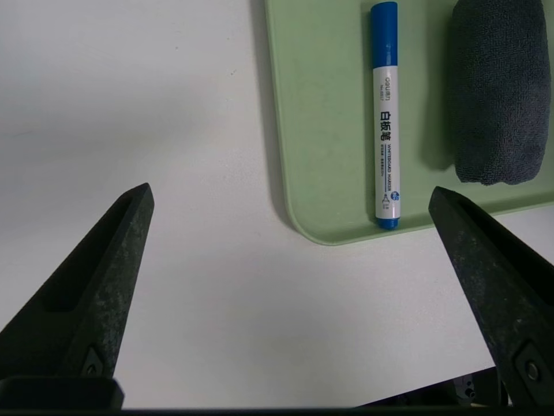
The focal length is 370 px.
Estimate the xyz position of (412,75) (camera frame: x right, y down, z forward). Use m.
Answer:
(0.093, -0.091, 0.260)

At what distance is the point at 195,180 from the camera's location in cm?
23.3

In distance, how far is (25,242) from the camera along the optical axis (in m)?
0.21

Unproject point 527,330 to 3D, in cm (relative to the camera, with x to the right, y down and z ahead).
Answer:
(5.2, 2.6, 7.9)

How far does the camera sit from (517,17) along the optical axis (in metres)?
0.22

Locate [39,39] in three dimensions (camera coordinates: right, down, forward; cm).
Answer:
(-13.1, -9.3, 19.8)

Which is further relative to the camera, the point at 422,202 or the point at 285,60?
the point at 422,202

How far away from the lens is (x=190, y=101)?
0.738 ft

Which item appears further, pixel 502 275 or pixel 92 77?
pixel 92 77

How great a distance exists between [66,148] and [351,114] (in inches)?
7.04

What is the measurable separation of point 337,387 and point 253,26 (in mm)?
264

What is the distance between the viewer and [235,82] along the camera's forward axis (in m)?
0.23

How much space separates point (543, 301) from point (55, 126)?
23.3 cm

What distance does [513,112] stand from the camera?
22.9 centimetres

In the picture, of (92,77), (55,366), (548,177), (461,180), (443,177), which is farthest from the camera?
(548,177)

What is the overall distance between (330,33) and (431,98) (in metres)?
0.09

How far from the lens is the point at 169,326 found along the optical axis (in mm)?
243

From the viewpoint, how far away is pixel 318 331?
0.27 m

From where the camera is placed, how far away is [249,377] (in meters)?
0.27

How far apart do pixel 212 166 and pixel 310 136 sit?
0.222ft

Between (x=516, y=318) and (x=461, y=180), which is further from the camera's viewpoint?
(x=461, y=180)

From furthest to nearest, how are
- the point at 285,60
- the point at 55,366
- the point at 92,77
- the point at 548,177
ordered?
the point at 548,177
the point at 285,60
the point at 92,77
the point at 55,366
